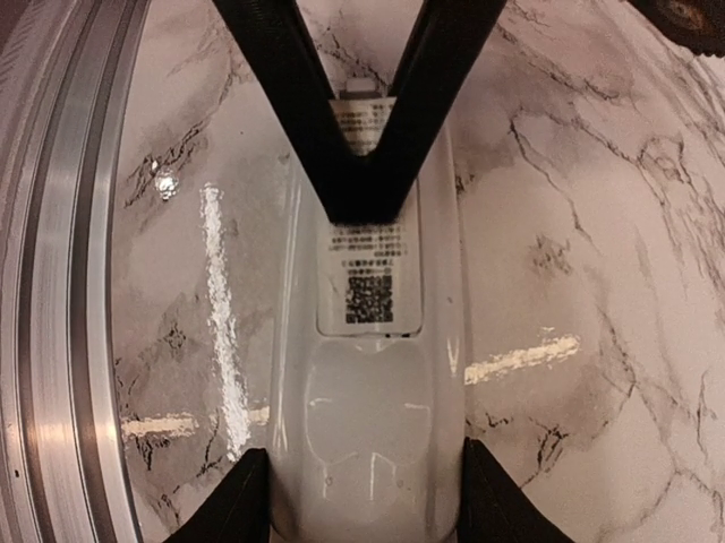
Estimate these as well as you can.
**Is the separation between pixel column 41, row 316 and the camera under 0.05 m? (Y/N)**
N.

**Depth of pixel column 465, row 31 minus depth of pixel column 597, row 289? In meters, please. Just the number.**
-0.054

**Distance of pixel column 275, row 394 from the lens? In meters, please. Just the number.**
0.101

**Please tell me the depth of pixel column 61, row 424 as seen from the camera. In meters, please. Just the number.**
0.099

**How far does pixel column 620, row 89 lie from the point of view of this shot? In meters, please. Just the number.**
0.144

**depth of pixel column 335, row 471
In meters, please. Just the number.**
0.080

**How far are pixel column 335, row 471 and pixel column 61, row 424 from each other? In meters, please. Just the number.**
0.097

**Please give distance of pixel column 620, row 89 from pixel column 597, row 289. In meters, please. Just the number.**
0.108

